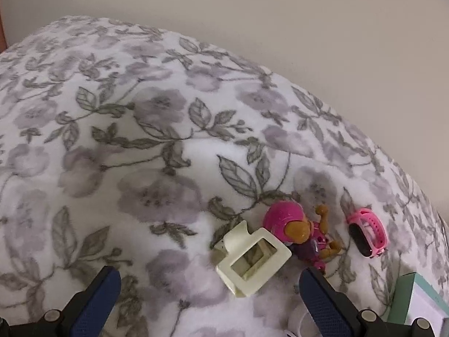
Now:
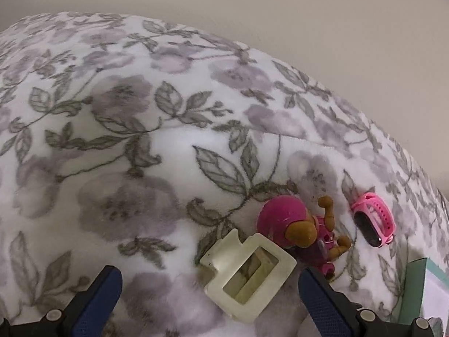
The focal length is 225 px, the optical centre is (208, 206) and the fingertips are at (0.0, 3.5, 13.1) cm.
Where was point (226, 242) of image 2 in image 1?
[236, 231]
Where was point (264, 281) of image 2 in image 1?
[263, 266]
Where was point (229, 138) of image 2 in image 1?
[247, 152]
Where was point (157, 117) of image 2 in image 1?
[190, 128]
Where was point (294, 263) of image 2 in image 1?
[289, 254]
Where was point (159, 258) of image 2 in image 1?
[182, 239]
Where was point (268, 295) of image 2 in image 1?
[265, 277]
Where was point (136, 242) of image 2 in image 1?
[165, 225]
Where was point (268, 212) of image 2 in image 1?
[272, 212]
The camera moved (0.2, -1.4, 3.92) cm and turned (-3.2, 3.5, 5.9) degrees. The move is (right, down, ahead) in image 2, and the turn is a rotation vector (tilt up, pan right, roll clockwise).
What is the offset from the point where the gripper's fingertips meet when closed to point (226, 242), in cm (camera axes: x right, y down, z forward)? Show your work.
Match in image 1: (236, 231)
Lens distortion: small
With the camera's turn undone = (236, 231) rotated by (3.2, -3.5, -5.9) degrees = (224, 216)
Parallax in y = 216 − 242 = -26 px
Pixels from centre = 216 − 206 = 10 px
Depth = (focal length × move down − pixels from centre × move ahead) / parallax = (225 × (-1.4) − 10 × 3.92) / (-26) = (-315 − 39.2) / (-26) = -354.2 / (-26) = 13.6 cm
Right of the camera = (x − centre x) × depth / focal length = (226 − 208) × 13.6 / 225 = 1.1 cm
Down from the camera = (y − centre y) × depth / focal length = (242 − 206) × 13.6 / 225 = 2.2 cm
Offset = (right, down, depth) − fingertips = (1.1, 2.2, 13.6) − (0.0, 3.5, 13.1) = (1.1, -1.3, 0.5) cm
Between the fingers? maybe
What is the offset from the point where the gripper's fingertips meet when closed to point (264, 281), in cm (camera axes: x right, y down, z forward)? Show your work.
Match in image 1: (263, 266)
Lens distortion: too large to triangulate
Depth by eye ≈ 12.5 cm
Right of the camera ≈ 3.3 cm
Down from the camera ≈ 4.5 cm
Offset = (right, down, depth) − fingertips = (3.3, 4.5, 12.5) − (0.0, 3.5, 13.1) = (3.3, 1.0, -0.6) cm
Between the fingers? maybe
